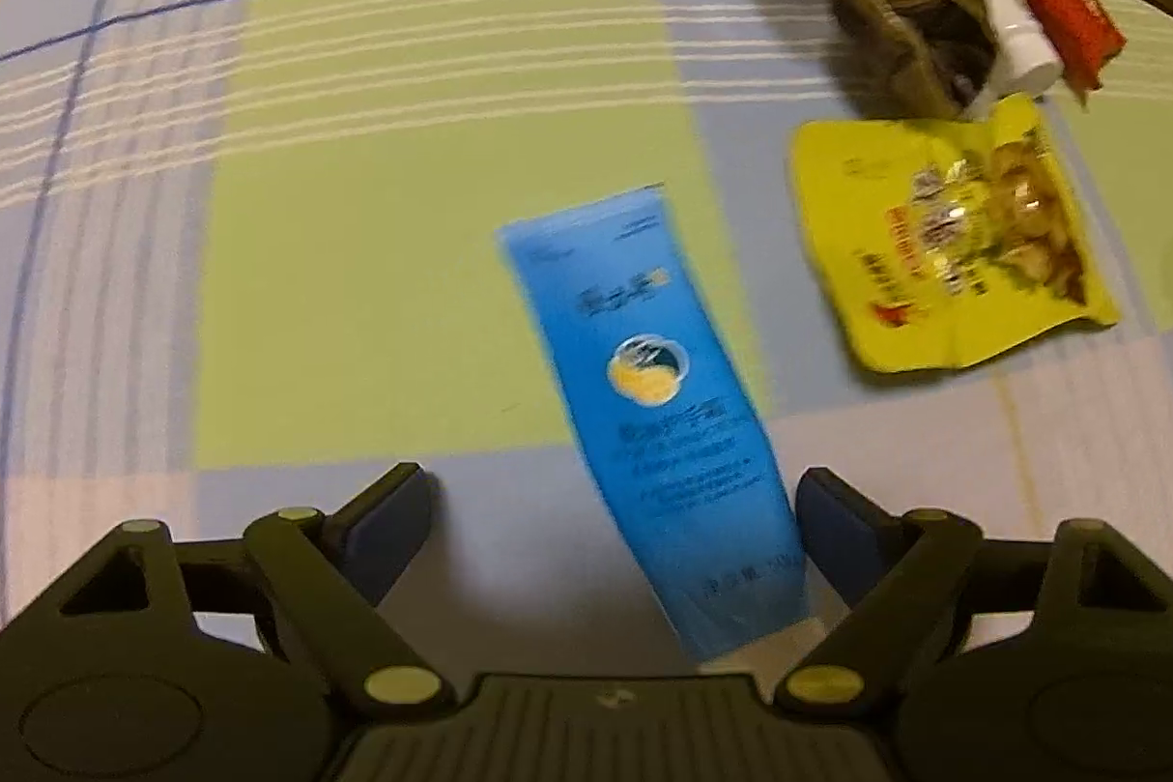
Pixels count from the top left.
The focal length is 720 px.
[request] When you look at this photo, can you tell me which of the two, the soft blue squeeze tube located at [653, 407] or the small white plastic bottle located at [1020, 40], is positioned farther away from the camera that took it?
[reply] small white plastic bottle
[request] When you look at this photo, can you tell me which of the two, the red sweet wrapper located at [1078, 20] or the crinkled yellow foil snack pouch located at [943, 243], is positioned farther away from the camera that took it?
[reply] red sweet wrapper
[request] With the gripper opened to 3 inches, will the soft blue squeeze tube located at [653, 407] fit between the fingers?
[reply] yep
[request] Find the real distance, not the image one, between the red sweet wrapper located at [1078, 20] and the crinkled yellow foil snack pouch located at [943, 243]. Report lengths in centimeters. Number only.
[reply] 12.9
